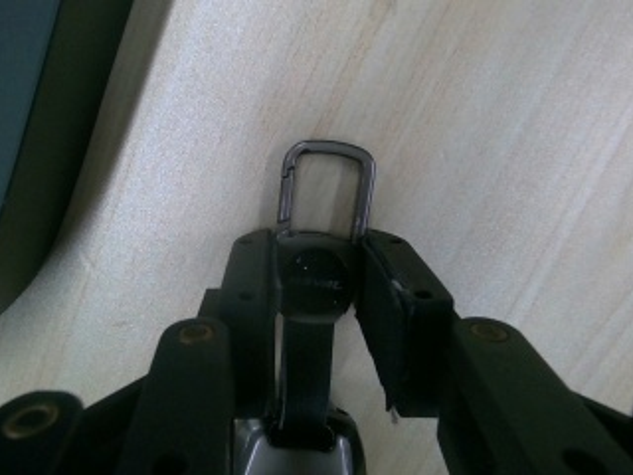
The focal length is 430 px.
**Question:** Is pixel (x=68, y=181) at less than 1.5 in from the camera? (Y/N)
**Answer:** N

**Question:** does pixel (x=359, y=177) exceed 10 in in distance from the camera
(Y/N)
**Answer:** N

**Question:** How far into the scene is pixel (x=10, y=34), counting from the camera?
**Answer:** 3.5 in

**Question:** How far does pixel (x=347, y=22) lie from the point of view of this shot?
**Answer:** 3.8 in

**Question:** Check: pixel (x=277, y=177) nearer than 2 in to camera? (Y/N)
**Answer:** N

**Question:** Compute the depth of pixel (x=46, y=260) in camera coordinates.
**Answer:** 4.0 in

